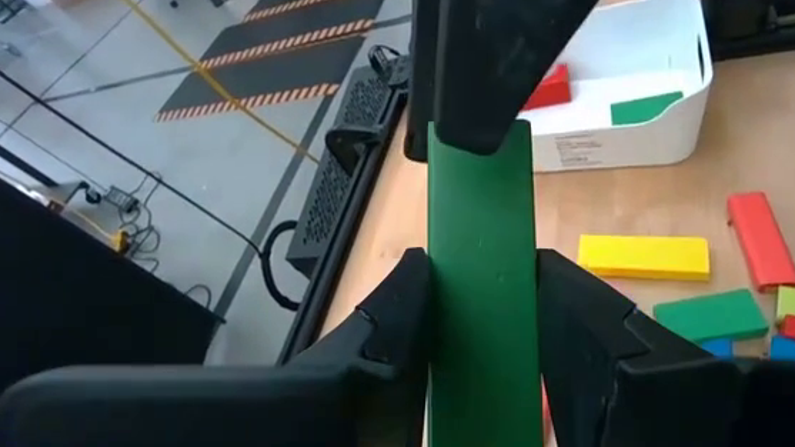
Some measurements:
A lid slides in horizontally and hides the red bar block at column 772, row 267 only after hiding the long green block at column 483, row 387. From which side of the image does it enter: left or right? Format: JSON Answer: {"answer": "left"}
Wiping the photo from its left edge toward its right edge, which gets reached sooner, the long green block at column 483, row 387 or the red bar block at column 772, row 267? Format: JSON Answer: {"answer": "the long green block"}
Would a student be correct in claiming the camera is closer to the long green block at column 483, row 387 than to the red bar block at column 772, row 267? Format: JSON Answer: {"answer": "yes"}
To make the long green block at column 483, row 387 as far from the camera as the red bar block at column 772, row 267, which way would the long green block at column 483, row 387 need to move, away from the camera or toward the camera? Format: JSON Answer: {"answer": "away from the camera"}
